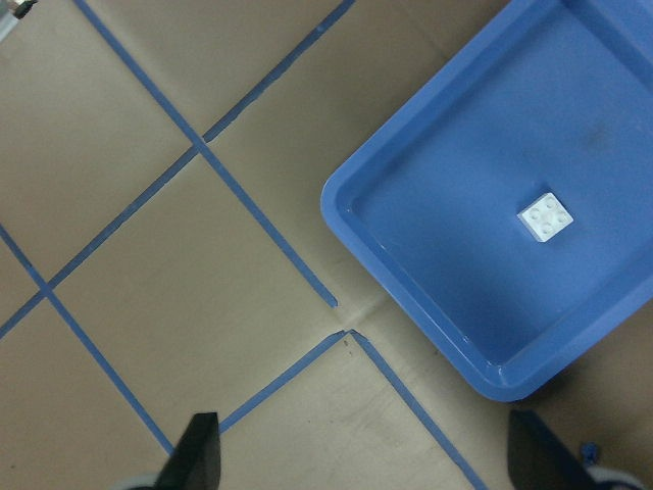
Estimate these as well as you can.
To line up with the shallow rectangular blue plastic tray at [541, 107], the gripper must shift right.
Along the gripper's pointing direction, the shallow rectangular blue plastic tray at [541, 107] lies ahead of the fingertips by 0.293 metres.
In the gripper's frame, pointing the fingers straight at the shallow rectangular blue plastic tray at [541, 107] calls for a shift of 0.179 metres right and 0.153 metres up.
